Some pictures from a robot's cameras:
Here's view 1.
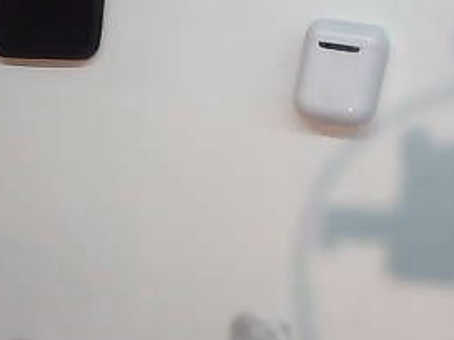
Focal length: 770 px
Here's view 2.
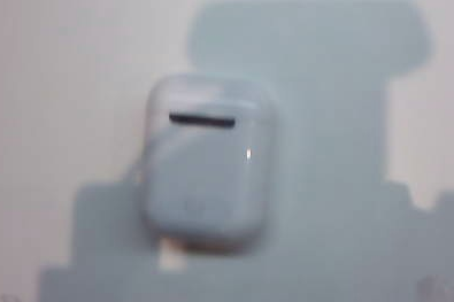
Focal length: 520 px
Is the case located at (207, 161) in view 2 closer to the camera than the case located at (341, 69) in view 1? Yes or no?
yes
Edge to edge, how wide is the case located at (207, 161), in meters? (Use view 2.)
0.046 m
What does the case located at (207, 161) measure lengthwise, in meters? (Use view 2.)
0.065 m
